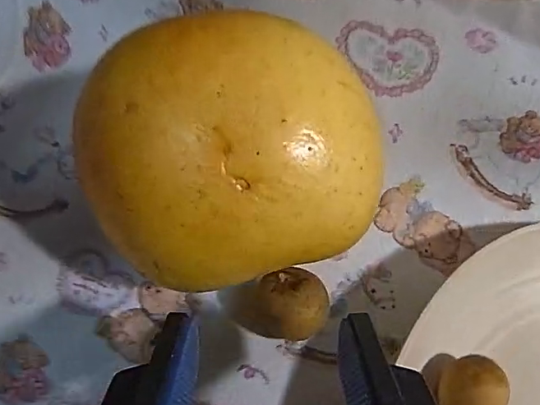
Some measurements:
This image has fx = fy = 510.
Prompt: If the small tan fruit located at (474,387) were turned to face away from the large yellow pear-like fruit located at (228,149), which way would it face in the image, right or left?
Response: right

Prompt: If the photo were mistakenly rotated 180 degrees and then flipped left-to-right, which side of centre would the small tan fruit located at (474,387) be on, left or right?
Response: right

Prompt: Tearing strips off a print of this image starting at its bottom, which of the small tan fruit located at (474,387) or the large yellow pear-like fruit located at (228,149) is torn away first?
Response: the small tan fruit

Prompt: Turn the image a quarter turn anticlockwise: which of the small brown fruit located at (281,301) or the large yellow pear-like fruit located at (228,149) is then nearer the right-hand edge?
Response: the small brown fruit

